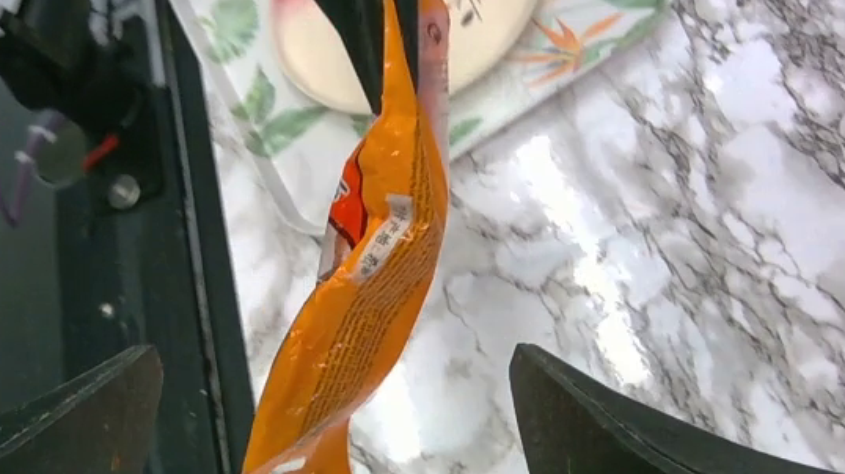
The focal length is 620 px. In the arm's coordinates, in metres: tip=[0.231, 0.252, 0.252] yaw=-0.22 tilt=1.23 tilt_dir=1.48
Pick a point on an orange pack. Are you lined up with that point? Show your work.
Orange pack: pixel (347, 338)
Going straight down, the gripper lands at: (480, 437)
Offset right in the image ≈ -0.005 m
Offset up in the image ≈ 0.012 m
Image right, in the arm's axes = (cos(yaw), sin(yaw)) = (cos(-0.22), sin(-0.22)) = (0.976, -0.218)
Image up, in the arm's axes = (-sin(yaw), cos(yaw)) = (0.218, 0.976)
Move = offset right · image right + offset up · image up = -0.005 · (0.976, -0.218) + 0.012 · (0.218, 0.976) = (-0.002, 0.013) m
Target = tip + move = (0.231, 0.252) + (-0.002, 0.013) = (0.229, 0.265) m
Length of the move = √((-0.002)² + 0.013²) = 0.013 m
Lined up (within 0.02 m)? 0.013 < 0.02, so yes
